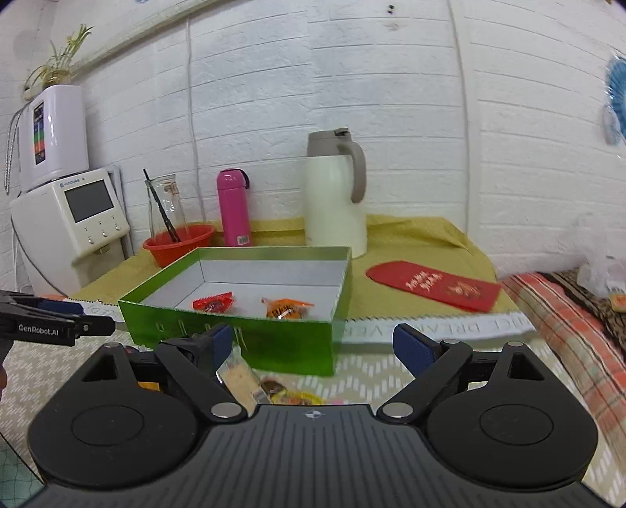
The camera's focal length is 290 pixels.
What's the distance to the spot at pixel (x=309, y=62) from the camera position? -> 22.6 inches.
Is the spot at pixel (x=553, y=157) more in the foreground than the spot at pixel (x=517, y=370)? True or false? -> False.
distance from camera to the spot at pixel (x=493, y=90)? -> 20.3 inches.
